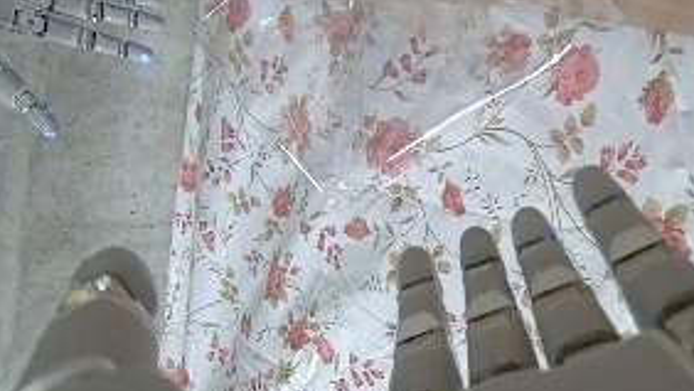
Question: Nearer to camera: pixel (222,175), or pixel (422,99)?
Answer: Pixel (422,99)

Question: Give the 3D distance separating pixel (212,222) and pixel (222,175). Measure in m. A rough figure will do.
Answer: 0.09 meters

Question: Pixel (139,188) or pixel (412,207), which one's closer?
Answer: Pixel (412,207)

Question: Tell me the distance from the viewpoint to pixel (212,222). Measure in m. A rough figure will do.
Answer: 1.06 meters

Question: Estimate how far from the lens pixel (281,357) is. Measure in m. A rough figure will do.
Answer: 0.94 meters

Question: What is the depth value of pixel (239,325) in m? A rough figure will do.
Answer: 1.05 meters

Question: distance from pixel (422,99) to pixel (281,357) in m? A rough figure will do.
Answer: 0.47 meters

